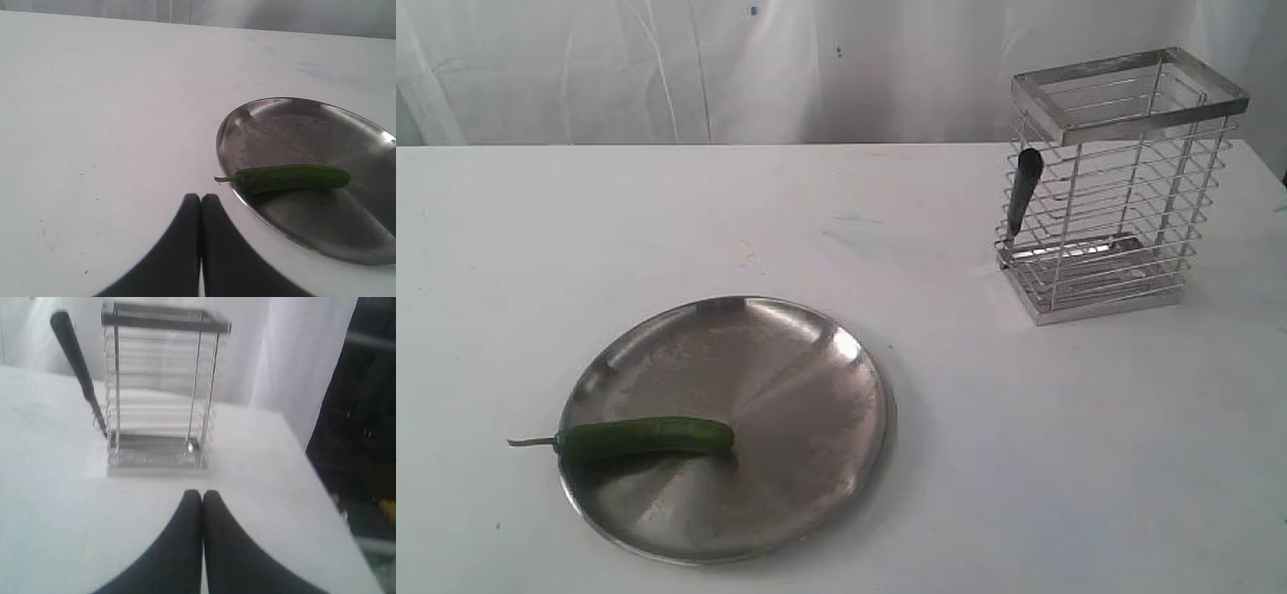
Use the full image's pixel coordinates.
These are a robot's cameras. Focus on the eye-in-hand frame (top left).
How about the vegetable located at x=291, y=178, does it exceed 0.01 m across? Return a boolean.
true

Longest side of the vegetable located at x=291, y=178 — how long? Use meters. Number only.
0.133

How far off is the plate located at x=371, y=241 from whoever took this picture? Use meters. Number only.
0.277

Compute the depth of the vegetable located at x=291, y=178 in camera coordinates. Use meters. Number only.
0.301

